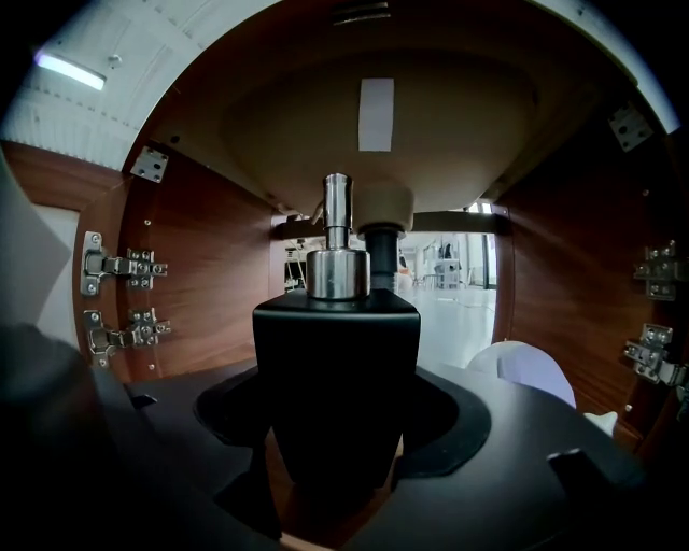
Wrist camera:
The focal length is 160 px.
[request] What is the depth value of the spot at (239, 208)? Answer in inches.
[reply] roughly 11.3 in
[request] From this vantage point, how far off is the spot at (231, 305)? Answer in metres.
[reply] roughly 0.284 m
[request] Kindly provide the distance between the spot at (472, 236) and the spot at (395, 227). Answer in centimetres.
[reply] roughly 546.3 cm
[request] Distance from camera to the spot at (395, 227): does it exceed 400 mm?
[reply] no
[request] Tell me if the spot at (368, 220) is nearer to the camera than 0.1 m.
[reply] no
